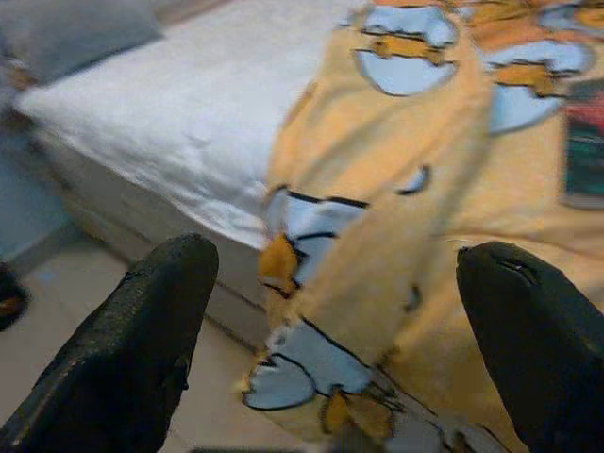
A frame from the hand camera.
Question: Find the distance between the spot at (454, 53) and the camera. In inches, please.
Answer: 20.4 inches

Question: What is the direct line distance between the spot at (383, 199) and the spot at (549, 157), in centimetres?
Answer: 15.5 centimetres

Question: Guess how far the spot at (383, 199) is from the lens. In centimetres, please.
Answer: 35.8 centimetres

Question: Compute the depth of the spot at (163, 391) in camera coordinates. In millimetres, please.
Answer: 71 millimetres

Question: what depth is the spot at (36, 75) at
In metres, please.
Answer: 1.008 metres

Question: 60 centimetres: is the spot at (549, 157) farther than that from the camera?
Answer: nope

